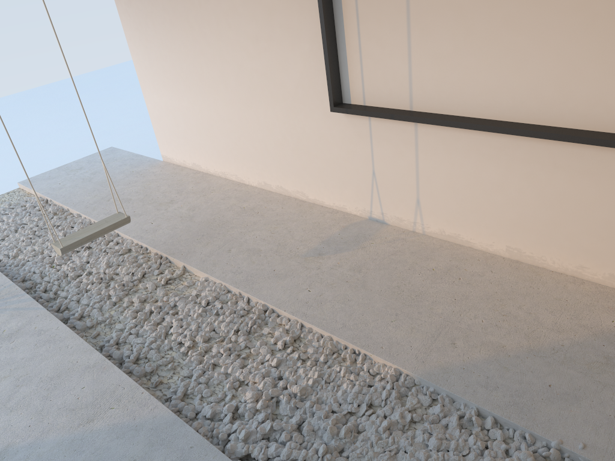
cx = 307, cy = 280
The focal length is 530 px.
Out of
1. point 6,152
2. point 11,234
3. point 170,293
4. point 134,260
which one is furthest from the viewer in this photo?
point 6,152

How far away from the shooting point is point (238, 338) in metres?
2.80

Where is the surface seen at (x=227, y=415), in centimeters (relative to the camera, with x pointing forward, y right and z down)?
(232, -35, 59)

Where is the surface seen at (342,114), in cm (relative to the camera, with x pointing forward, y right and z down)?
(336, 22, -105)

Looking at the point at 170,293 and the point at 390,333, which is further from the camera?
the point at 170,293

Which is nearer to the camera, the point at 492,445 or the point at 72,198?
the point at 492,445

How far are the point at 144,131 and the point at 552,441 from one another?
8399mm

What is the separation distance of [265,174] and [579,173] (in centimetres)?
238

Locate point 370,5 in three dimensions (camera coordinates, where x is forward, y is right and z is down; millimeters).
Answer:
(2816, 336, -1464)

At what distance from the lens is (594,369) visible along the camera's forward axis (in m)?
2.23

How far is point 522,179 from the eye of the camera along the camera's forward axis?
107 inches

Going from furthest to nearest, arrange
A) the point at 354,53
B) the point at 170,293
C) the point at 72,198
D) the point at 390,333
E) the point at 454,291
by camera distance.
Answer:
the point at 72,198 > the point at 170,293 > the point at 354,53 > the point at 454,291 > the point at 390,333

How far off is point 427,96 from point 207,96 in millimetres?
2079

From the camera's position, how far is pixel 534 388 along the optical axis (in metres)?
2.19

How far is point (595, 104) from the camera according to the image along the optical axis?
7.53ft

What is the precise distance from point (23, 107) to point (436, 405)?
12657 millimetres

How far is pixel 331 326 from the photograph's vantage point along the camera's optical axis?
8.93 ft

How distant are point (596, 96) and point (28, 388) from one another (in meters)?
2.91

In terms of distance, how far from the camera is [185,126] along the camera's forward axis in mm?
4694

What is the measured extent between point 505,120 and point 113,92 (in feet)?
36.8

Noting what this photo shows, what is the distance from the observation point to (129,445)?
7.11 ft

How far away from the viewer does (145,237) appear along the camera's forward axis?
3.90 meters

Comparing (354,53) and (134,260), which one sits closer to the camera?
(354,53)
